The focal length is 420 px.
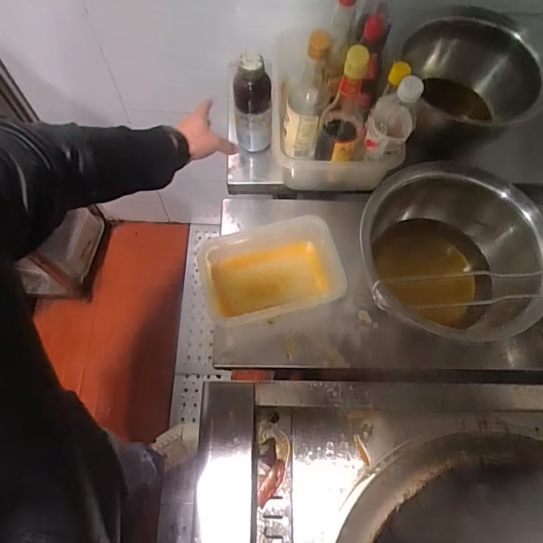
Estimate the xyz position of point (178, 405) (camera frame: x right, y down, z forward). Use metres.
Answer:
(-0.316, 0.455, 1.422)

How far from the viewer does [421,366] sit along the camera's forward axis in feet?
2.142

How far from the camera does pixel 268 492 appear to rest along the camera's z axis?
62.1cm

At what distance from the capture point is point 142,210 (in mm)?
1574

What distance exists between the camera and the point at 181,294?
5.131 feet

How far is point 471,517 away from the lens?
0.563m

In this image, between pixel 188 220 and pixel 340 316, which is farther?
pixel 188 220

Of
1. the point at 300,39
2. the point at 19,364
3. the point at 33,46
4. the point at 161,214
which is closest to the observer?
the point at 19,364

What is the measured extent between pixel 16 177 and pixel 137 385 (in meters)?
1.219

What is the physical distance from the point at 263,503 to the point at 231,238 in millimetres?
400

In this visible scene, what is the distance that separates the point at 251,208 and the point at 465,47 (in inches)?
19.42

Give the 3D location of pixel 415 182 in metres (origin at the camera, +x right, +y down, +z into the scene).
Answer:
(0.226, -0.139, 0.651)

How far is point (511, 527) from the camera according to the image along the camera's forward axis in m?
0.536

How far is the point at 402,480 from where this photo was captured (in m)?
0.581

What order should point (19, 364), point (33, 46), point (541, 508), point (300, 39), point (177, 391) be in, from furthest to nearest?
point (177, 391)
point (33, 46)
point (300, 39)
point (541, 508)
point (19, 364)

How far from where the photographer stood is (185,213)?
158.9 centimetres

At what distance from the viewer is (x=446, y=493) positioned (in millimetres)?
584

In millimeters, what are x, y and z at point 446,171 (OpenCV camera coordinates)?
(260, -149, 622)

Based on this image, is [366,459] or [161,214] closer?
[366,459]

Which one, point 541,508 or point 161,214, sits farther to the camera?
point 161,214

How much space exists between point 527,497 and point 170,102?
1017 millimetres

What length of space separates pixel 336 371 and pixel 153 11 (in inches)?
30.71

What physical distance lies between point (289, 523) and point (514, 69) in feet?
2.746
